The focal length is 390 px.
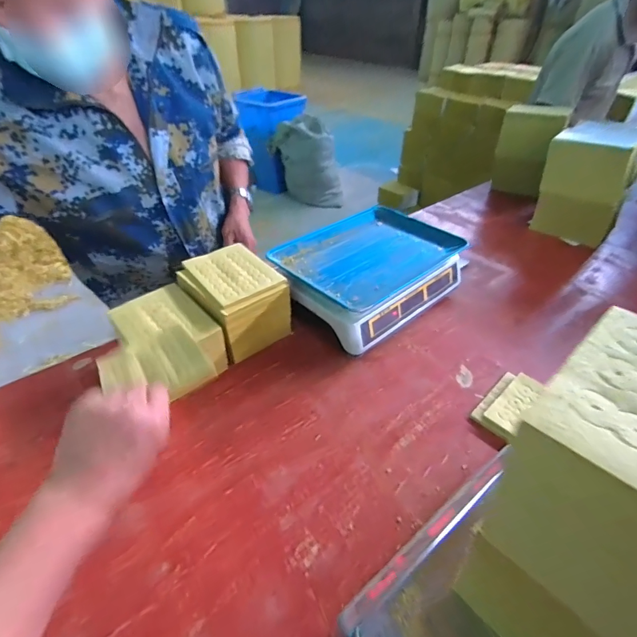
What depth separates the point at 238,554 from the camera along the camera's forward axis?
1.407ft

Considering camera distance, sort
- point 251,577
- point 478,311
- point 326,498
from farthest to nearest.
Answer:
point 478,311 → point 326,498 → point 251,577

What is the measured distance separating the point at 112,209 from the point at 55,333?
4.868ft

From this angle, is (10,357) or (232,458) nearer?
(232,458)

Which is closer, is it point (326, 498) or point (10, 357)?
point (326, 498)

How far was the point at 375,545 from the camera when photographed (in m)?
0.431

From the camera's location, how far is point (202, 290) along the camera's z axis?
61.7 centimetres

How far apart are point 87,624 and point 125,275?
24.10 inches

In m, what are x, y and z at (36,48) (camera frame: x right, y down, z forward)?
(-0.333, -0.320, 0.458)

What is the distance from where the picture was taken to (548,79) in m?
1.231

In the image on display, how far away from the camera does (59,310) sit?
1.996 m

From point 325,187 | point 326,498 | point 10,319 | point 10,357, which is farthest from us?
point 325,187

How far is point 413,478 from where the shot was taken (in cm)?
49.1

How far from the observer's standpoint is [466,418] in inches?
22.05

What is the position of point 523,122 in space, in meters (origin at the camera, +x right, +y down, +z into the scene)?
(0.554, -0.529, 1.045)

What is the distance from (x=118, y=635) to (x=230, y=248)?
55.6 cm

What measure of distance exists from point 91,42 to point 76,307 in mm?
1797

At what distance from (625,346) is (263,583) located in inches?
15.68

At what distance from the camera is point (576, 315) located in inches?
28.82

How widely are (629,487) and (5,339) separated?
2.342 metres

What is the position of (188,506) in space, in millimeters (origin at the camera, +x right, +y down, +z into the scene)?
(-156, 227, 467)

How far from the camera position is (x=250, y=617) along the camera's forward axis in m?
0.385
